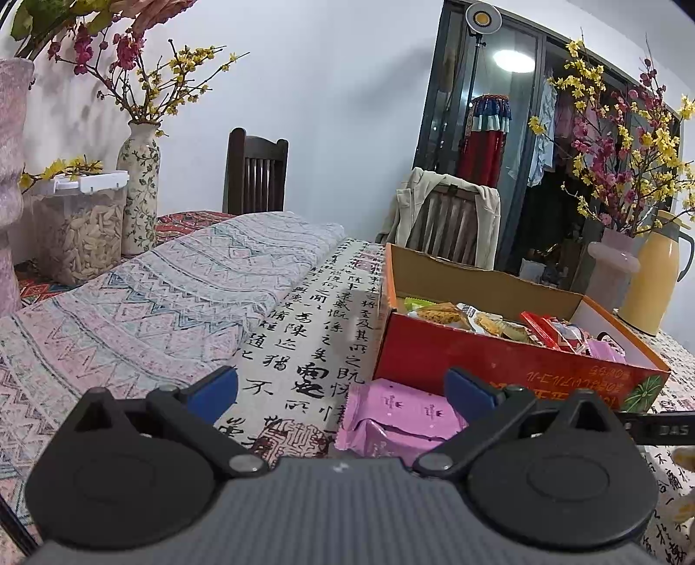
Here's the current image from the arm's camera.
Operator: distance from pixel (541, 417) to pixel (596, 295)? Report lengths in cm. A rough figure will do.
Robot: 75cm or so.
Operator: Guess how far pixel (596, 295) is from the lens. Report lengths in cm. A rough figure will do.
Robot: The depth is 59cm.
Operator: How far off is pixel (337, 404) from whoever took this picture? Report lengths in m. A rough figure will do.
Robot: Roughly 0.22m from the viewpoint.
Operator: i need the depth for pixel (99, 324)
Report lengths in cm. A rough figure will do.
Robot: Close to 22cm.
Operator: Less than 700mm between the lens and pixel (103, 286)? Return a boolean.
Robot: True
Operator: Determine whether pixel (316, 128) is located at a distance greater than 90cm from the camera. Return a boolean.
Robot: True
